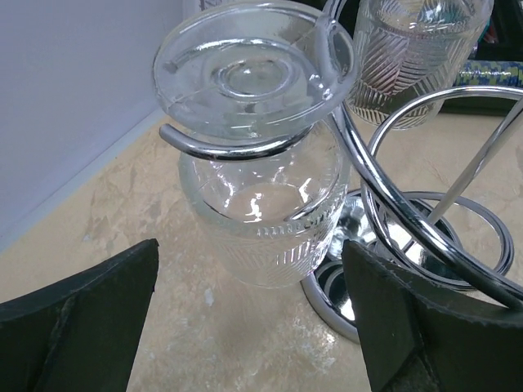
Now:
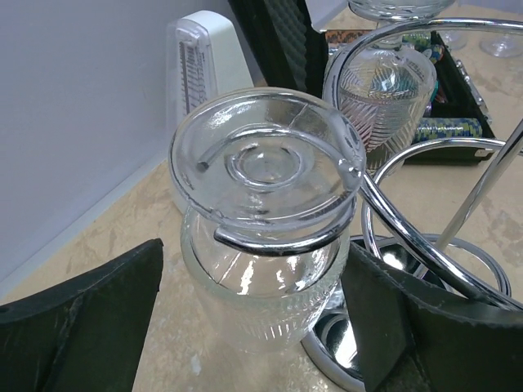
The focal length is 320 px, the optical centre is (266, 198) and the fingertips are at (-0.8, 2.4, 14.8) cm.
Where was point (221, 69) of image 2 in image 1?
out of view
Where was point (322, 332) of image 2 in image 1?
[326, 282]
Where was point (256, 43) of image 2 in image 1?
out of view
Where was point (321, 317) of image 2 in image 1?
[324, 266]
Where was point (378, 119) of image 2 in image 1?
[410, 56]
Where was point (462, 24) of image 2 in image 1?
out of view
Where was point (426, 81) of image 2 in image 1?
[478, 11]
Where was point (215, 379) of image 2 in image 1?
[226, 310]
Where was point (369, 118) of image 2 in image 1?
[398, 53]
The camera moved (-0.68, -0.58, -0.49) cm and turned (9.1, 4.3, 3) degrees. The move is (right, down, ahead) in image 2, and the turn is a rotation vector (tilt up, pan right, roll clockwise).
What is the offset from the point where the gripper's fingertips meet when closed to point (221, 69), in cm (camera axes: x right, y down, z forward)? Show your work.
In image 1: out of view, so can't triangulate
Estimated depth: about 24.3 cm
Right of the camera = (x - centre x) * depth / focal length = (221 - 266) * 24.3 / 320 = -3.4 cm
Down from the camera = (y - centre y) * depth / focal length = (69 - 198) * 24.3 / 320 = -9.8 cm
Offset = (right, down, depth) - fingertips = (-3.4, -9.8, 24.3) - (-0.8, 2.4, 14.8) = (-2.6, -12.2, 9.5) cm
Between the fingers? no
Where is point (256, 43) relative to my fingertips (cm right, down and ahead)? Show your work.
In image 1: out of view, so can't triangulate
Estimated depth: about 29.0 cm
Right of the camera: about -1.0 cm
Down from the camera: about -14.2 cm
Offset = (right, down, depth) - fingertips = (-1.0, -14.2, 29.0) - (-0.8, 2.4, 14.8) = (-0.2, -16.6, 14.2) cm
Between the fingers? no
